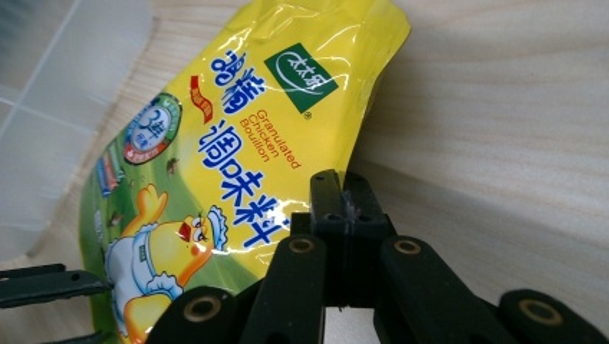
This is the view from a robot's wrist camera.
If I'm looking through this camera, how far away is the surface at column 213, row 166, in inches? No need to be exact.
5 inches

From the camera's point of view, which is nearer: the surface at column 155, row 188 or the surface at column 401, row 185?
the surface at column 401, row 185

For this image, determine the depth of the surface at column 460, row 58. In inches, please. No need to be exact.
5 inches

